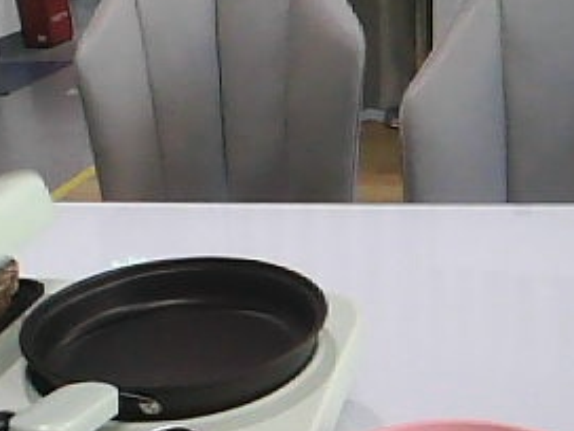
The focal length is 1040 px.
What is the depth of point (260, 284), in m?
0.607
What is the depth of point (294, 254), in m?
0.839
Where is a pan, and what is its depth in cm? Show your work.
Pixel: (195, 334)
Edges: (22, 347), (319, 329)
Apparent size = √((319 - 22)² + (347 - 329)²) = 298 px
Real size ≈ 15.7 cm
Distance = focal length · real size / apparent size = 1040 · 15.7 / 298 = 54.8 cm
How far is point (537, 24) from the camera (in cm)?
128.8
